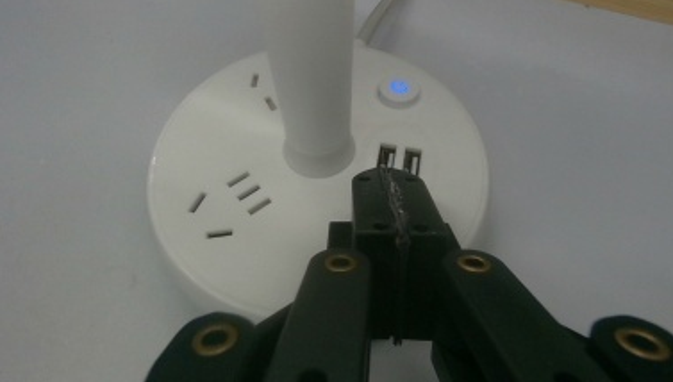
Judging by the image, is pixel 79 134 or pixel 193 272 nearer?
pixel 193 272

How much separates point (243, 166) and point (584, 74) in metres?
0.182

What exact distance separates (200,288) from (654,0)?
13.73 inches

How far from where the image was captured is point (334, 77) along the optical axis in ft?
0.320

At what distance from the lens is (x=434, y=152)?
0.435ft

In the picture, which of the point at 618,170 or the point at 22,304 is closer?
the point at 22,304

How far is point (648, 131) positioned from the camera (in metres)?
0.177

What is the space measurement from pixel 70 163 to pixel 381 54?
0.140m

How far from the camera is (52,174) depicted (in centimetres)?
16.4

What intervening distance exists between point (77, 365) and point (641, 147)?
23.8cm

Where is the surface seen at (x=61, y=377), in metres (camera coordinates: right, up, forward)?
(-0.086, -0.058, 0.124)

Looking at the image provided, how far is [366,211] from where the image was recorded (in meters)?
0.085

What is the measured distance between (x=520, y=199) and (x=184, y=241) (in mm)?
128

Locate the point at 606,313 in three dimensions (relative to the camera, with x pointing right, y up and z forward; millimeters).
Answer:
(94, -43, 134)

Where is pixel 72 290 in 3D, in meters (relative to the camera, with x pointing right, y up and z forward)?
(-0.093, -0.035, 0.138)

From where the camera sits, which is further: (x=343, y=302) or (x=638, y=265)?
(x=638, y=265)

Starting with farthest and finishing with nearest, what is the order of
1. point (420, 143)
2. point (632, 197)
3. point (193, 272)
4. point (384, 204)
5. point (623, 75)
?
point (623, 75) > point (632, 197) > point (420, 143) > point (193, 272) > point (384, 204)

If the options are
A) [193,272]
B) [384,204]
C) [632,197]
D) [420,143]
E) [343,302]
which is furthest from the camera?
[632,197]

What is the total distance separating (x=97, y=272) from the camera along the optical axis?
142 mm

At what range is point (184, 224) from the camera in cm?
11.9

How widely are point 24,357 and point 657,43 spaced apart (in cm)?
32.5

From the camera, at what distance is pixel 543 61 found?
20.2 centimetres

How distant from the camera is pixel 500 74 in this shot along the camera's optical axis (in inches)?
7.74
